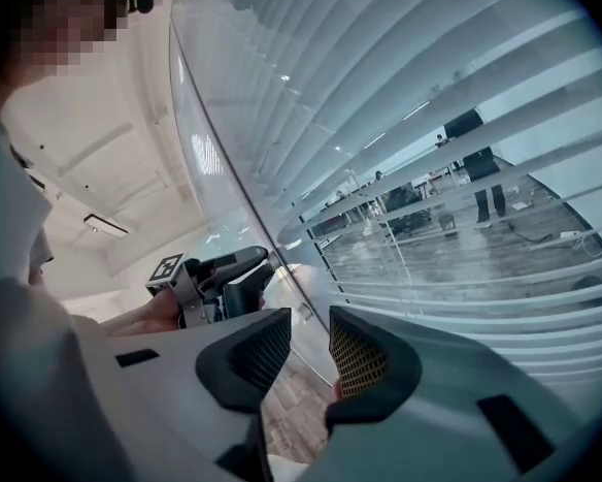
Query: Find the depth of the spot at x=185, y=257. (in mm)
Result: ~217mm
Query: What's the range from the camera to the spot at x=221, y=113 in mm?
Result: ~215mm
Query: Distance of the spot at x=365, y=185 from the lens in mm?
Result: ~109mm
Query: Does the camera see the spot at x=257, y=110 from a shorter distance than the spot at x=320, y=129?
Result: no
Query: I want to know how far the spot at x=286, y=186 is from the camera. (in mm)
Result: ~187mm
Query: What's the camera's distance to the spot at x=423, y=152 in mm?
Result: ~67mm
Query: Determine the distance from the spot at x=365, y=185 to the spot at x=320, y=129. (in mm)
Result: ~60mm
